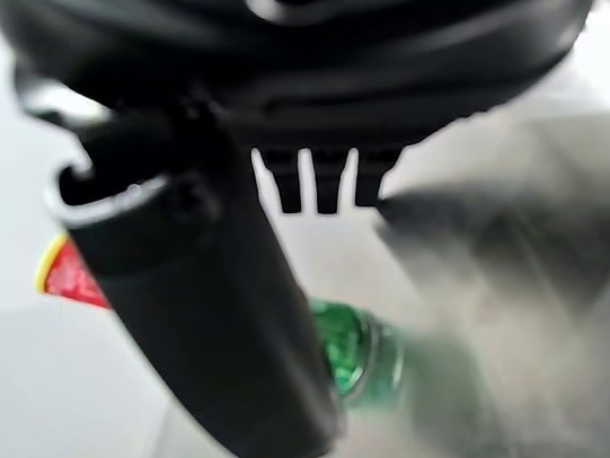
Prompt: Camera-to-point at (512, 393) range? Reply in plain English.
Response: Somewhere near 148 millimetres.

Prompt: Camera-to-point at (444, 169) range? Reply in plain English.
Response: Somewhere near 180 millimetres.

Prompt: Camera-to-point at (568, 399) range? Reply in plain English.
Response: Somewhere near 140 millimetres.

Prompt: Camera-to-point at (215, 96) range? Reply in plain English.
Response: Somewhere near 56 millimetres.

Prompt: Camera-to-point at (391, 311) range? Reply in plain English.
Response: Somewhere near 179 millimetres.

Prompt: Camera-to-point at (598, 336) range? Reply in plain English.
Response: Somewhere near 141 millimetres.

